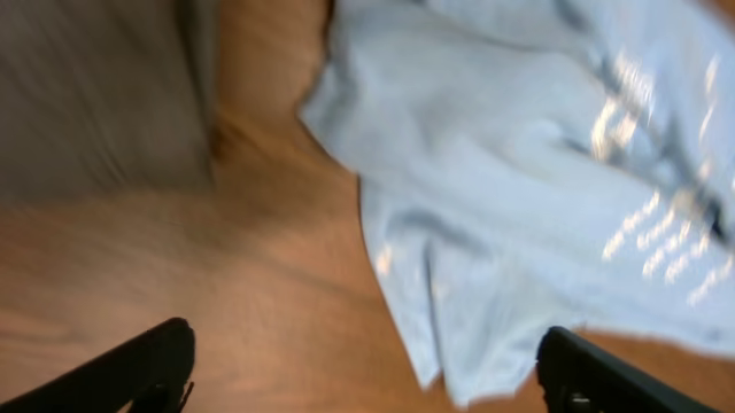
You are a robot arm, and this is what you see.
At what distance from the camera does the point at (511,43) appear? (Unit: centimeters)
Around 22.4 cm.
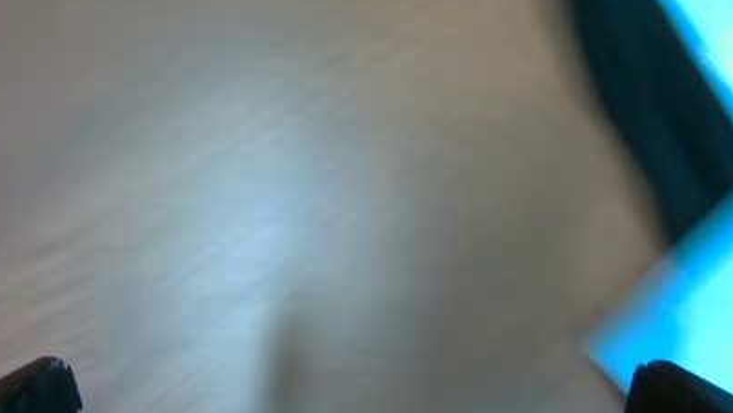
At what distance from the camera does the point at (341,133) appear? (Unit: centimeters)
Around 24.1 cm.
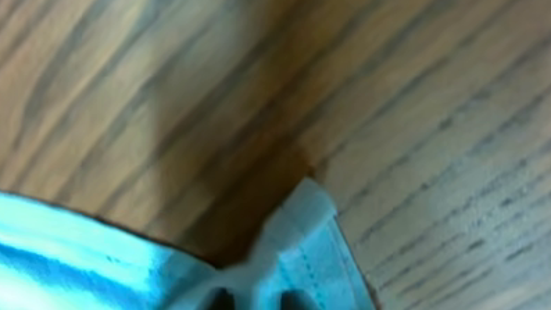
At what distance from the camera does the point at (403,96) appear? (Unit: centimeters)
Around 10.0 cm.
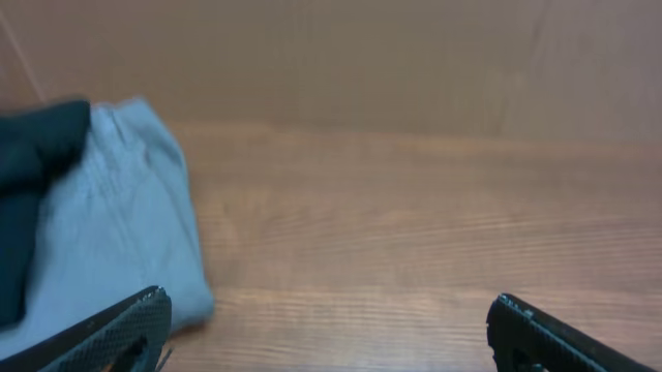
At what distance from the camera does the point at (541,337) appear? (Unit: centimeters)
Around 7.2 cm.
